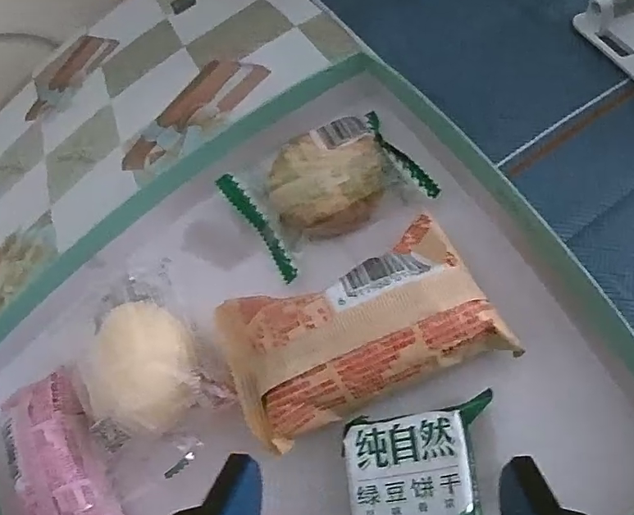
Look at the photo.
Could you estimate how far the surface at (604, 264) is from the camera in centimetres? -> Its depth is about 18.2 cm.
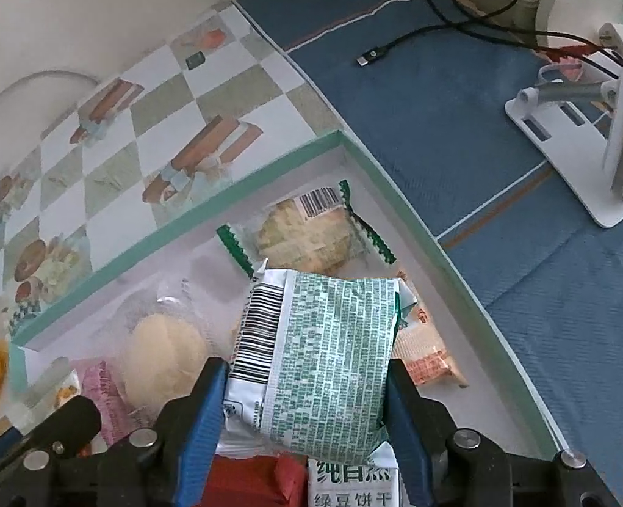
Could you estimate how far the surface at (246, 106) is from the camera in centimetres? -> Its depth is about 28.5 cm.
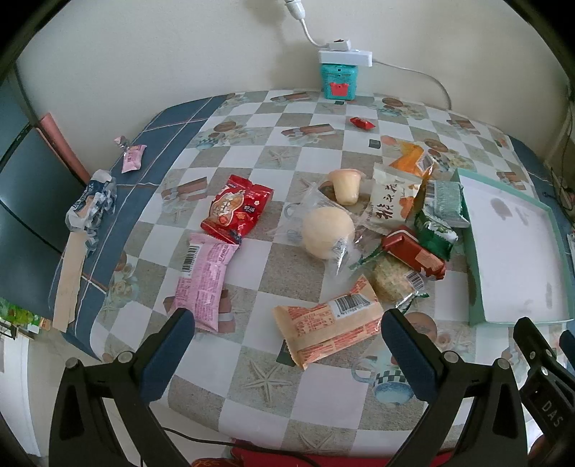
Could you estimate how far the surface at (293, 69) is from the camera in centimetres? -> Its depth is about 42.5 cm.
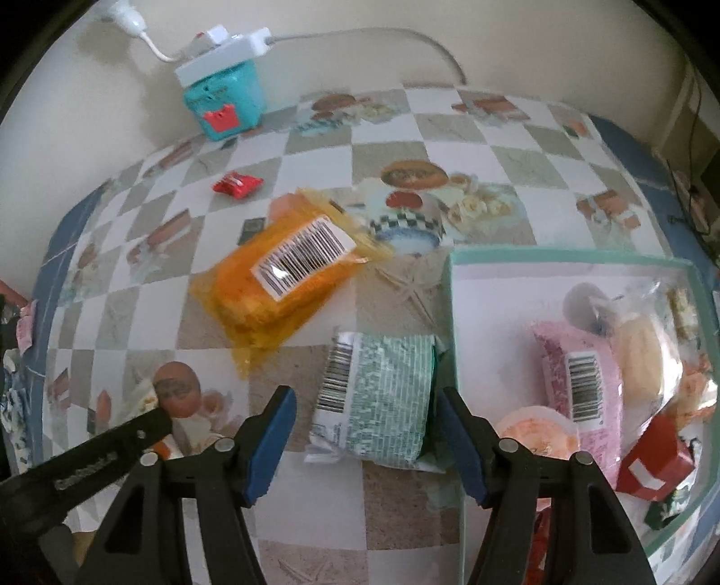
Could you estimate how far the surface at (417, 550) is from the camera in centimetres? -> Its depth is about 11.0 cm.
